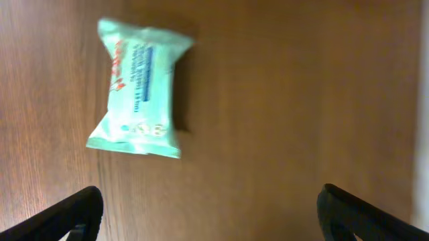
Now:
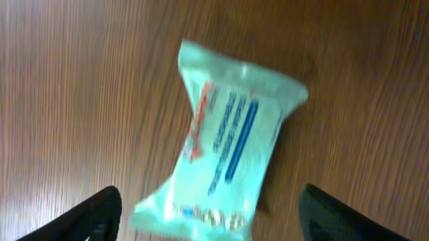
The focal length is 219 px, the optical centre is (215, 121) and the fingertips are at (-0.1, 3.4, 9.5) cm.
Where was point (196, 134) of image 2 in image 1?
[117, 73]
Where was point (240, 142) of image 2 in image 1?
[149, 73]
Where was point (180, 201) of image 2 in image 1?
[117, 121]
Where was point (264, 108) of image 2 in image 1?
[159, 50]
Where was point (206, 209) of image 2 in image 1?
[136, 124]
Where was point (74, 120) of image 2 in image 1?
[34, 90]
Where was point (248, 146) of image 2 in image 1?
[153, 74]
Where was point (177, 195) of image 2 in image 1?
[114, 117]
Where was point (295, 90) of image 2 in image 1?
[183, 39]
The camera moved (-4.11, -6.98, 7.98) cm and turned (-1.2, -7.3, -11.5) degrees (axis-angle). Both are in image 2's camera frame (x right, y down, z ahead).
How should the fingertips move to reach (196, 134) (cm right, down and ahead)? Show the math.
Same point in image 1: (117, 73)
Lens distortion: small
Corrected for the turn = (117, 73) rotated by (1.2, 7.3, 11.5) degrees = (160, 55)
Shift in y = 55 - 134 = -79 px
Pixels from centre = 55 - 121 = -66 px
Depth = (focal length * move down - pixels from centre * move ahead) / shift = (219 * (-6.98) - (-66) * 7.98) / (-79) = (-1528.62 - (-526.68)) / (-79) = -1001.94 / (-79) = 12.7 cm
Right of the camera = (x - centre x) * depth / focal length = (196 - 215) * 12.7 / 219 = -1.1 cm
Down from the camera = (y - centre y) * depth / focal length = (134 - 121) * 12.7 / 219 = 0.8 cm
Offset = (right, down, depth) - fingertips = (-1.1, 0.8, 12.7) - (-0.1, 3.4, 9.5) = (-1.0, -2.6, 3.2) cm
If I closed now, would that point be between the fingertips? no
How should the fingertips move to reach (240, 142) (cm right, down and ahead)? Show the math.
Same point in image 1: (149, 73)
Lens distortion: small
Corrected for the turn = (149, 73) rotated by (1.2, 7.3, 11.5) degrees = (189, 60)
Shift in y = 60 - 142 = -82 px
Pixels from centre = 60 - 121 = -61 px
Depth = (focal length * move down - pixels from centre * move ahead) / shift = (219 * (-6.98) - (-61) * 7.98) / (-82) = (-1528.62 - (-486.78)) / (-82) = -1041.84 / (-82) = 12.7 cm
Right of the camera = (x - centre x) * depth / focal length = (240 - 215) * 12.7 / 219 = 1.4 cm
Down from the camera = (y - centre y) * depth / focal length = (142 - 121) * 12.7 / 219 = 1.2 cm
Offset = (right, down, depth) - fingertips = (1.4, 1.2, 12.7) - (-0.1, 3.4, 9.5) = (1.5, -2.2, 3.2) cm
If I closed now, would that point be between the fingertips? no
